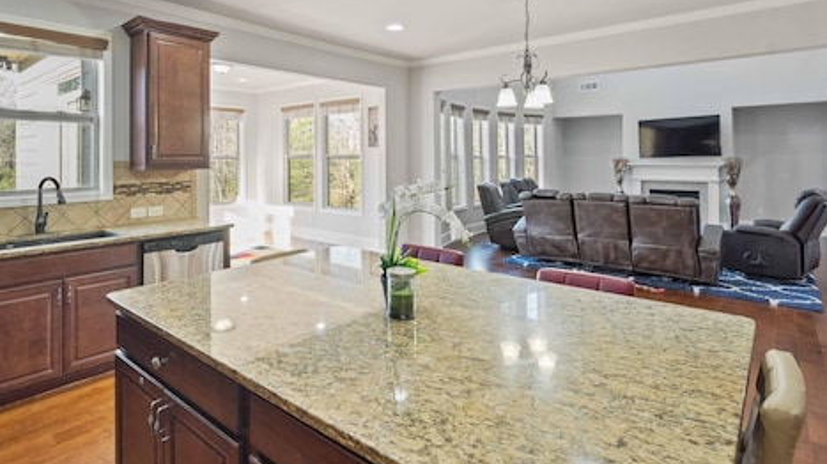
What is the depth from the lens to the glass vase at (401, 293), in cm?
158.0
